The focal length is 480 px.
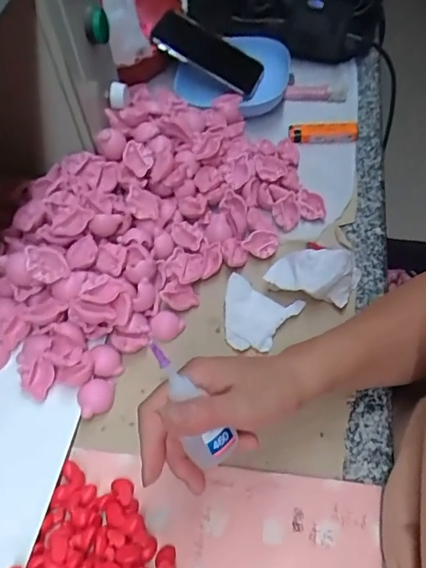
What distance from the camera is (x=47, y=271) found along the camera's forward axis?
0.411 meters

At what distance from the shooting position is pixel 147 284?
0.424 m

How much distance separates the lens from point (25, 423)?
1.295 feet

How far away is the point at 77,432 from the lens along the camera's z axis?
0.385 metres

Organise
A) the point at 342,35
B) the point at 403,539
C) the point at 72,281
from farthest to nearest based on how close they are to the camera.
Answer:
the point at 342,35, the point at 72,281, the point at 403,539

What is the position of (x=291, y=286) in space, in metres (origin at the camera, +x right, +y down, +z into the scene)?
(0.073, 0.003, 0.438)

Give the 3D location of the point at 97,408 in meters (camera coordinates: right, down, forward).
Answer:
(-0.094, 0.102, 0.390)

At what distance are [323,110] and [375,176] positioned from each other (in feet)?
0.464

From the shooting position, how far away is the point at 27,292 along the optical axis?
1.393 ft

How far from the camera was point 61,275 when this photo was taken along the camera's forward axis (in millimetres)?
411

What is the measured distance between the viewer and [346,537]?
0.334 meters

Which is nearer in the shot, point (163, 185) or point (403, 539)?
point (403, 539)

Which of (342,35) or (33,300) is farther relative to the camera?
(342,35)

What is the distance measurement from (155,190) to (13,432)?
0.261 meters

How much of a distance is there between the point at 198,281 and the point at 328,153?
0.228 metres

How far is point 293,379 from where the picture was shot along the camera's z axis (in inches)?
12.59

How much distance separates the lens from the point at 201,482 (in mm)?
299

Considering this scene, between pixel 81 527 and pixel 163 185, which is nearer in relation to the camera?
pixel 81 527

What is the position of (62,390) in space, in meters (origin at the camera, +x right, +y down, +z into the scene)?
(-0.127, 0.091, 0.407)

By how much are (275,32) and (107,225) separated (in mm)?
371

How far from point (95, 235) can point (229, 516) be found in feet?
0.895

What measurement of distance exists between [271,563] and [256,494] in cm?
4.9

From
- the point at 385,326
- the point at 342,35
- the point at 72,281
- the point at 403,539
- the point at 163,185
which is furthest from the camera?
the point at 342,35
